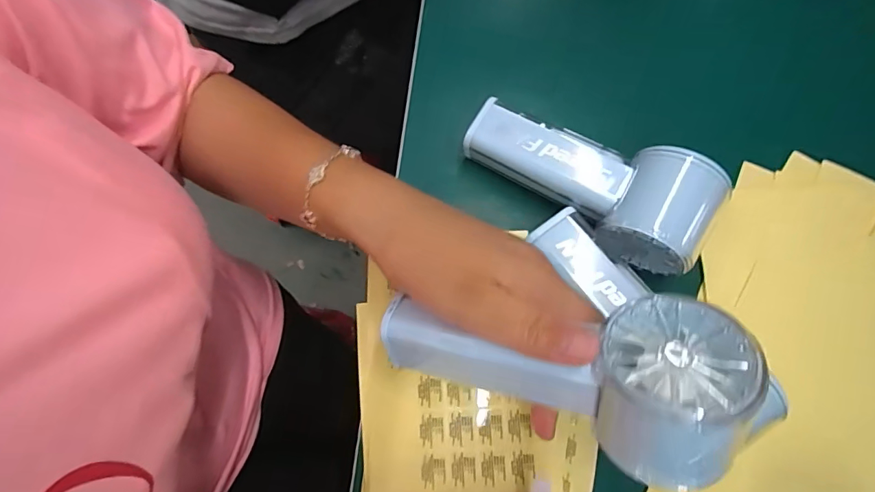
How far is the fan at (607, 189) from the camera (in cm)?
26.5
